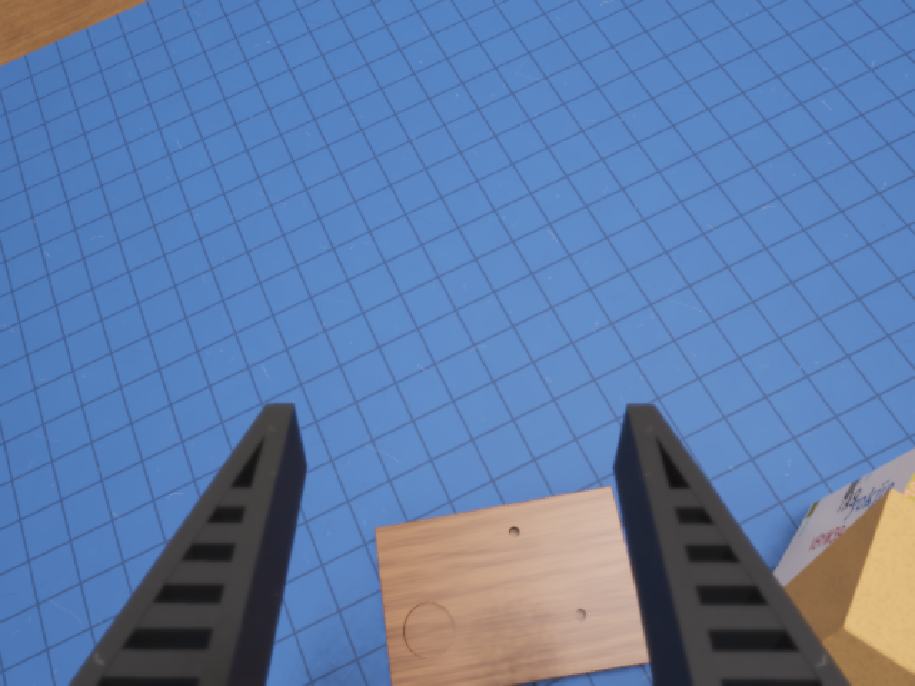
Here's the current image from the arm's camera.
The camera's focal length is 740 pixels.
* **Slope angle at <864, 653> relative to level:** 65°
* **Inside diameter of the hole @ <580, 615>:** 0.5 cm
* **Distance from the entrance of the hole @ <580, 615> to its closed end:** 0.5 cm
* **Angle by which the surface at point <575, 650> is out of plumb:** 90°
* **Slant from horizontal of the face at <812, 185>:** 0°
